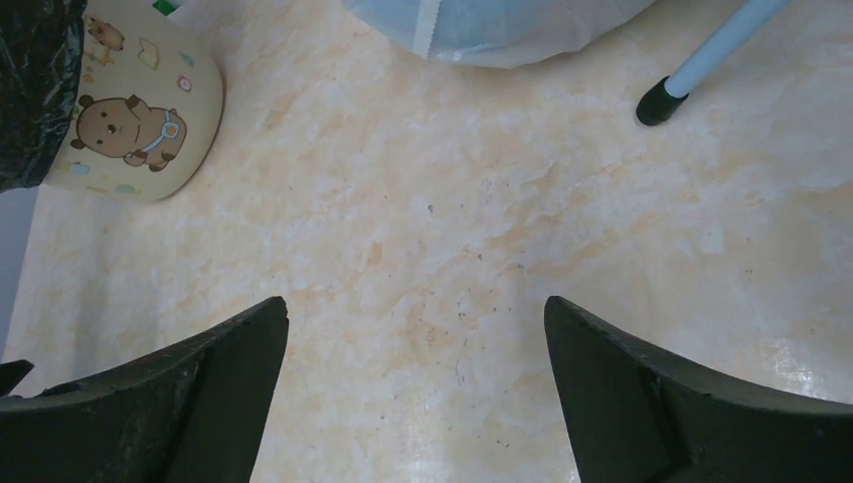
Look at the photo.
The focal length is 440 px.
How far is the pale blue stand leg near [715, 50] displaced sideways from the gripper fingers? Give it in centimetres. 14.2 centimetres right.
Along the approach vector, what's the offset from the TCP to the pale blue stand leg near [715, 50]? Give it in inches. About 4.8 inches.
